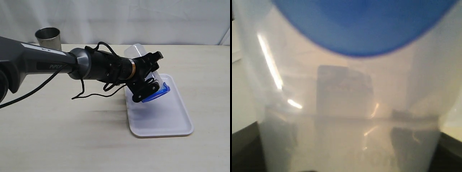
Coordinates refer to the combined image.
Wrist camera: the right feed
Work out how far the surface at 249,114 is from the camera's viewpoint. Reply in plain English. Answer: Close to 447 mm.
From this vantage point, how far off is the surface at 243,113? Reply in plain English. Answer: The camera is 448 mm from the surface at 243,113.
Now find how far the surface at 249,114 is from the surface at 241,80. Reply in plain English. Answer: Approximately 108 mm.
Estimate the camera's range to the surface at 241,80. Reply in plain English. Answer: The depth is 494 mm.
